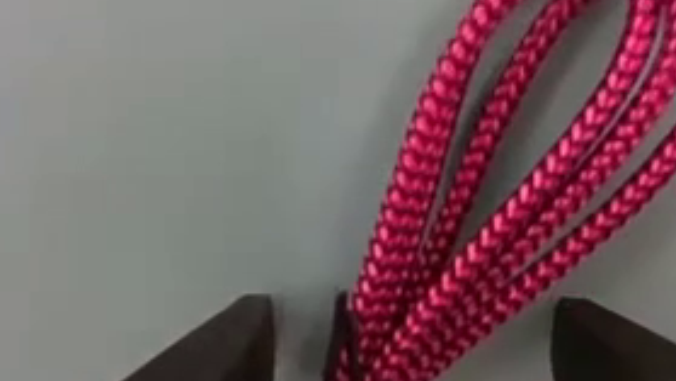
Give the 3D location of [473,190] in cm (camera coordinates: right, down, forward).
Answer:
(1.8, 0.0, 10.6)

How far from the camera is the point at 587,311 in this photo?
99 millimetres

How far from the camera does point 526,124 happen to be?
0.11 metres

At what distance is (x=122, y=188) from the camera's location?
111 millimetres

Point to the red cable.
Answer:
(536,185)

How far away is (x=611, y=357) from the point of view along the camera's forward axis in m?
0.09

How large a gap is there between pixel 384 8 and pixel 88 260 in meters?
0.06

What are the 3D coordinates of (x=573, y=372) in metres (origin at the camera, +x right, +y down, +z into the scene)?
(0.029, 0.022, 0.096)

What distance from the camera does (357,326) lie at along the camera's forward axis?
103 millimetres

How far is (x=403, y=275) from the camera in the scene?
0.335ft

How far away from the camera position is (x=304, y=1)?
0.345 ft

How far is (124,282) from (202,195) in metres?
0.02

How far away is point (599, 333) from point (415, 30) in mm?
45

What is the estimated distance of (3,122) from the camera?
0.11m

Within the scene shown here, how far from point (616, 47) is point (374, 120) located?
33 millimetres
